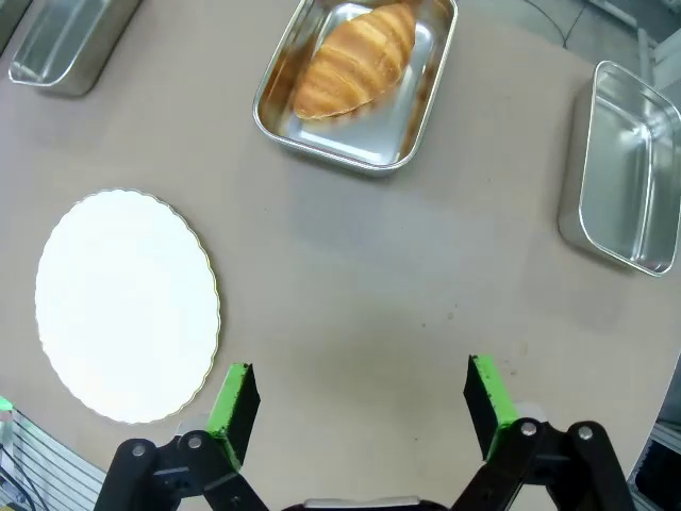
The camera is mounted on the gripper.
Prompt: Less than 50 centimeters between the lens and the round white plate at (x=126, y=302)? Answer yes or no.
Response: yes

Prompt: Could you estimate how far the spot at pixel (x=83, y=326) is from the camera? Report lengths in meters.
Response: 0.317 meters

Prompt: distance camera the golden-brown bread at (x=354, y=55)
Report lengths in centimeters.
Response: 27.6 centimeters

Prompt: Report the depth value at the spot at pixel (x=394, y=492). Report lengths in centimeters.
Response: 31.4 centimeters

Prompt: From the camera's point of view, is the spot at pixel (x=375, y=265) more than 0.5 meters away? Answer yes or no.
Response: no

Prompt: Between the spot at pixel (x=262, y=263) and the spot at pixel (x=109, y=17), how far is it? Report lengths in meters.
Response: 0.314 meters

